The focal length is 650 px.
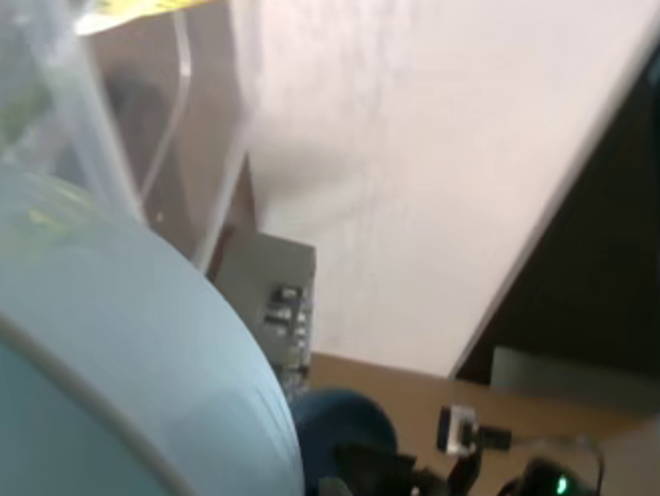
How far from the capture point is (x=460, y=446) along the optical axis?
1.878 ft

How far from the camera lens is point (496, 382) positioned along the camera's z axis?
1.250 meters

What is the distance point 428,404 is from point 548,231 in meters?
0.529

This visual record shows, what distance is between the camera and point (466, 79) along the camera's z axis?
63.3 centimetres

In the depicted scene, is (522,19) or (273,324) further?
(273,324)

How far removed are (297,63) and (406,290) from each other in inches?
18.11

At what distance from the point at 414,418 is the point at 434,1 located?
84.2 centimetres

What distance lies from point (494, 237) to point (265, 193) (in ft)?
0.983

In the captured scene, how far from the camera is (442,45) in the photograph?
0.601 meters

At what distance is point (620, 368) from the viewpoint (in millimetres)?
1315

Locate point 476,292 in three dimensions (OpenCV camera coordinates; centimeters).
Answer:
(21.6, 6.7, 98.0)

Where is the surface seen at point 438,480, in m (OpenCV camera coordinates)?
(0.089, 0.191, 0.532)

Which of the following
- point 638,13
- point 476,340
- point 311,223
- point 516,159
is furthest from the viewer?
point 476,340

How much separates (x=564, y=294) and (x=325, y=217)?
55.0 centimetres

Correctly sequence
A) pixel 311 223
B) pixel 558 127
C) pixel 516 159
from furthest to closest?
pixel 311 223 > pixel 516 159 > pixel 558 127

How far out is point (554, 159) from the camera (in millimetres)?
709

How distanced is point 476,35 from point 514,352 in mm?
746

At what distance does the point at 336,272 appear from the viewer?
99.8cm

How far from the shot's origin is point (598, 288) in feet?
4.093

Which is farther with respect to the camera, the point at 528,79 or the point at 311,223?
the point at 311,223

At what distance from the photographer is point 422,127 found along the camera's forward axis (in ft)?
2.291

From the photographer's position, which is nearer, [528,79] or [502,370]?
[528,79]

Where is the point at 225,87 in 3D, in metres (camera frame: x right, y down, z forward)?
(-0.100, -0.152, 0.623)
